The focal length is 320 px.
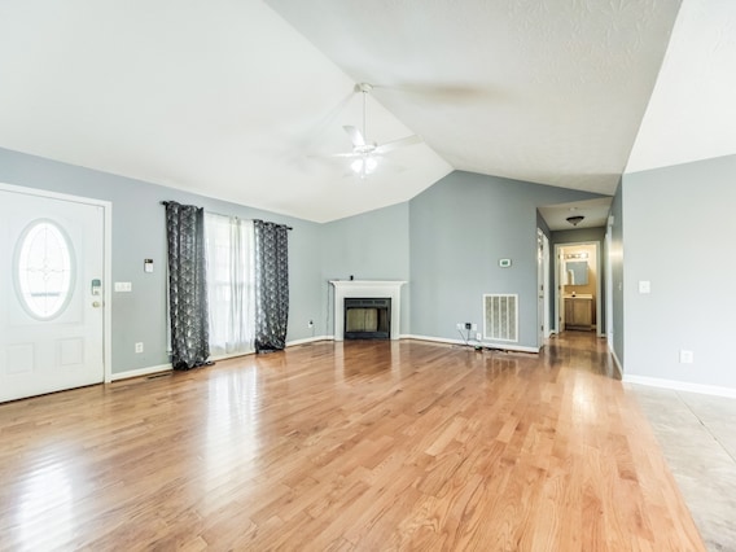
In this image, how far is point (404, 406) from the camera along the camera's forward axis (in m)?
2.93

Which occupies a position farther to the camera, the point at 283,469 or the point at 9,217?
the point at 9,217

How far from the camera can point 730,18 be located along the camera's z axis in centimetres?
180

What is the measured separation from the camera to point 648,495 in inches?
67.2

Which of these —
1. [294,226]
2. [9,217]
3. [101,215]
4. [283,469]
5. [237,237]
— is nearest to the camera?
[283,469]

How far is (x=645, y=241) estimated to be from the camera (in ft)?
11.8

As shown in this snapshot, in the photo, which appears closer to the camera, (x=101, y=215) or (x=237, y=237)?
(x=101, y=215)

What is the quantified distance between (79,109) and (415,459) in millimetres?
3858

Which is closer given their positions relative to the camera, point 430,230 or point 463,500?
point 463,500

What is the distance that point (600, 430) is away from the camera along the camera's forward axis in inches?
96.7

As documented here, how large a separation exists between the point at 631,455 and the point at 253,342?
476 centimetres

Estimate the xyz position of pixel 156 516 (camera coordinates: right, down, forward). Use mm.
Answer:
(-1018, 1154, 1531)

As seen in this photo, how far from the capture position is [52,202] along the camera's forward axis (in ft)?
10.8

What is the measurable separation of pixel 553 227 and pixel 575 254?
1689 mm

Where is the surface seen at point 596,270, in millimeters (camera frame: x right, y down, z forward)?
(4890, -121, 6993)

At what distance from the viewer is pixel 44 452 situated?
212 cm

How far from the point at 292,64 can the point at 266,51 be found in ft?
0.81

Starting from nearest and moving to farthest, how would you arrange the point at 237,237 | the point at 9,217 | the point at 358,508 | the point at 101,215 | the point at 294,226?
the point at 358,508 < the point at 9,217 < the point at 101,215 < the point at 237,237 < the point at 294,226

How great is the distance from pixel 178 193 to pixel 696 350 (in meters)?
6.22

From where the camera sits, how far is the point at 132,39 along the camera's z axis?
226 cm

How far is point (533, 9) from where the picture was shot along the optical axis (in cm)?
178

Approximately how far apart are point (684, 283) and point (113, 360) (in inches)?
248

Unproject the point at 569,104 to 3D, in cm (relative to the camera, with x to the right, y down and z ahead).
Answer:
(164, -139, 265)
